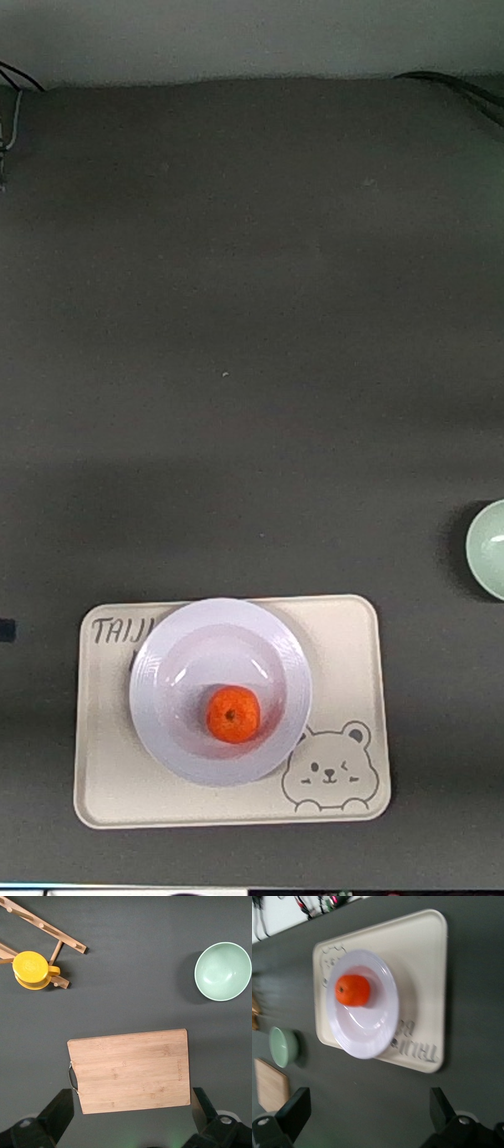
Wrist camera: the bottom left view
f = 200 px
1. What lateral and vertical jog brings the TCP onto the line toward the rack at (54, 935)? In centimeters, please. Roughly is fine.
20 cm left and 24 cm up
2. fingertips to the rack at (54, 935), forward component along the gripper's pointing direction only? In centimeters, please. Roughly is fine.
around 32 cm
